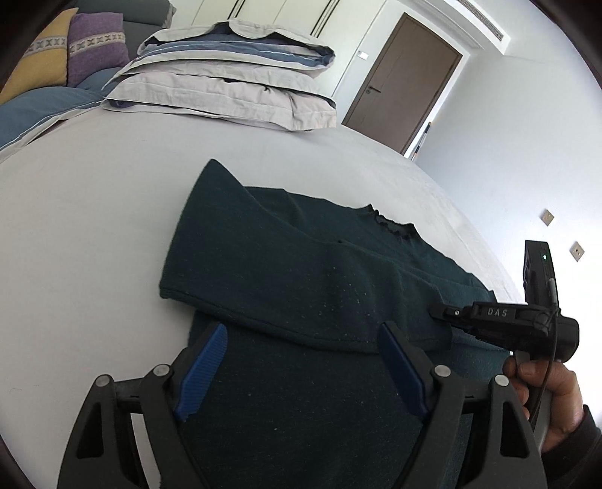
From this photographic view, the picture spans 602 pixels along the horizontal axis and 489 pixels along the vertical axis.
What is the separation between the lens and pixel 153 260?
0.544 ft

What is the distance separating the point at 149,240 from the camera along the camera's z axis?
17.6 centimetres

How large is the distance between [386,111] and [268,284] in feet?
10.264

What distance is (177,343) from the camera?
0.131m

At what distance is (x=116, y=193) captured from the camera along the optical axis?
19.3cm

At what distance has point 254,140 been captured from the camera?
453 mm

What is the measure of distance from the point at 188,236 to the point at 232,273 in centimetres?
4.9

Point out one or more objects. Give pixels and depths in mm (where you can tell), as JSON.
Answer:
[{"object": "brown door", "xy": [402, 86], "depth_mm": 2089}, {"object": "bed", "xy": [94, 225]}]

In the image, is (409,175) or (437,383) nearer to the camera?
(437,383)

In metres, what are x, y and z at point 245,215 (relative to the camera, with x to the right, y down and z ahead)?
(-0.055, -0.042, 0.219)

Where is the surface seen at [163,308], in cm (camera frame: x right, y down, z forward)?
(-10.0, 3.7, 14.3)

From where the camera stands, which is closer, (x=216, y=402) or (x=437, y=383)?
(x=437, y=383)

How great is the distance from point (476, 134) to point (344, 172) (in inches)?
86.39

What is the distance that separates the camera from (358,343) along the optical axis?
0.572 ft

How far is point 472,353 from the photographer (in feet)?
0.742

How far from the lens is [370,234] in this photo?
0.324 m

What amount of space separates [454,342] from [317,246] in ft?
0.685
